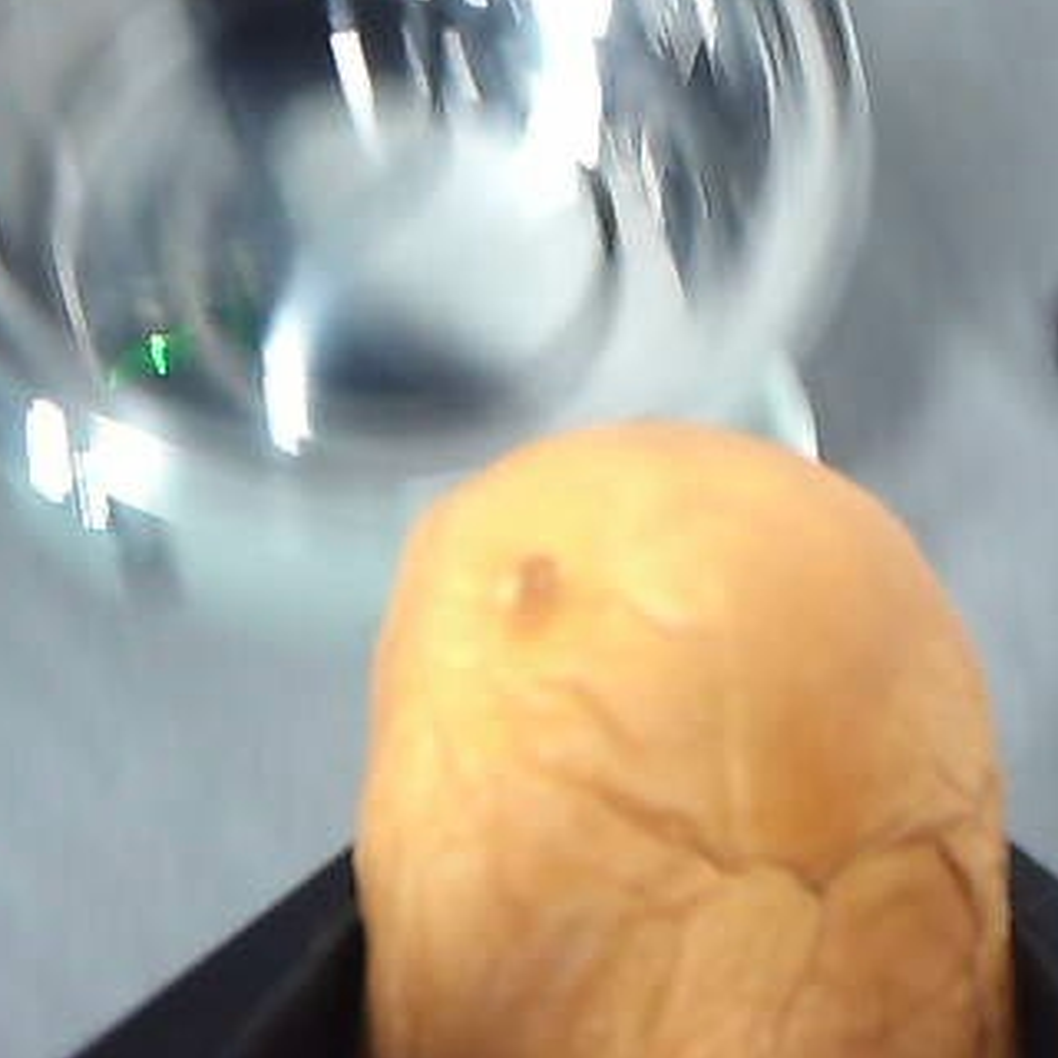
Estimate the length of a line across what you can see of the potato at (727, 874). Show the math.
Physical size ≈ 4.6 cm
Edges: (358, 874), (1006, 874)
Size in the image = 1006 − 358 = 648 px
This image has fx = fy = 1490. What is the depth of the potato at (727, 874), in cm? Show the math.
Distance = focal length × physical size ÷ size in the image = 1490 × 4.6 ÷ 648 = 10.6 cm
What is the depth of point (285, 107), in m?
0.447
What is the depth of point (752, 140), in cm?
39.0
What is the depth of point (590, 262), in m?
0.459
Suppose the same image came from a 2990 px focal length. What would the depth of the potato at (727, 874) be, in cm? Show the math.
Distance = focal length × physical size ÷ size in the image = 2990 × 4.6 ÷ 648 = 21.2 cm
